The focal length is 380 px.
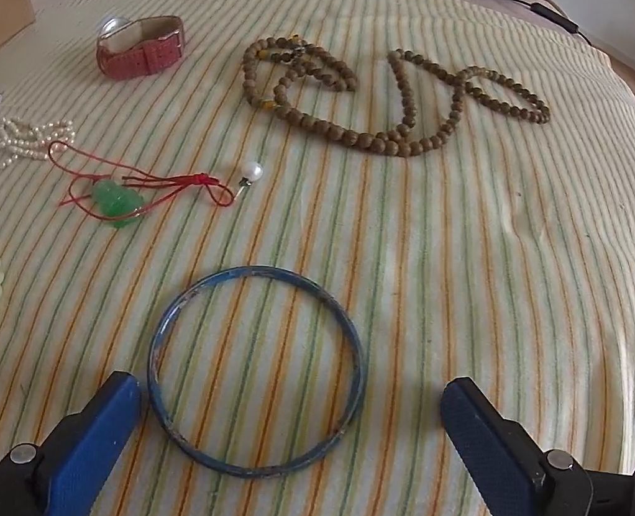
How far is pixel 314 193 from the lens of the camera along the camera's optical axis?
0.155 m

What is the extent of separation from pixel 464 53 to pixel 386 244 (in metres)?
0.187

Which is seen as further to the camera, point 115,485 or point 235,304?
point 235,304

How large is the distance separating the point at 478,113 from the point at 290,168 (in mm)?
119

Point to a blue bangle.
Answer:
(356, 350)

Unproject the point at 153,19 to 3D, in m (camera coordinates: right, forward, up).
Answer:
(-0.107, 0.204, 0.163)

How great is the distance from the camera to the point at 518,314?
0.133 meters

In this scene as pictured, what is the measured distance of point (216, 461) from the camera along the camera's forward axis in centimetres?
9.8

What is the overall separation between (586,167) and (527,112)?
0.163ft

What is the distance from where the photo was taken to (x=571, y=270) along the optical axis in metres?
0.147

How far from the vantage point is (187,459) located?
100 millimetres

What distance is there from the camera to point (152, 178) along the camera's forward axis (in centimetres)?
15.3

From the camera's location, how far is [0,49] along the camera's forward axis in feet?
0.751

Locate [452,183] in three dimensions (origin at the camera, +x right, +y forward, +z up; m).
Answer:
(0.062, 0.166, 0.034)

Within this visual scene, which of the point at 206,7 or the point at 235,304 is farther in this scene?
the point at 206,7

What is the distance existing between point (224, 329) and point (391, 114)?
5.34 inches

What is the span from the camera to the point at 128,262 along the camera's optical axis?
13.1 cm
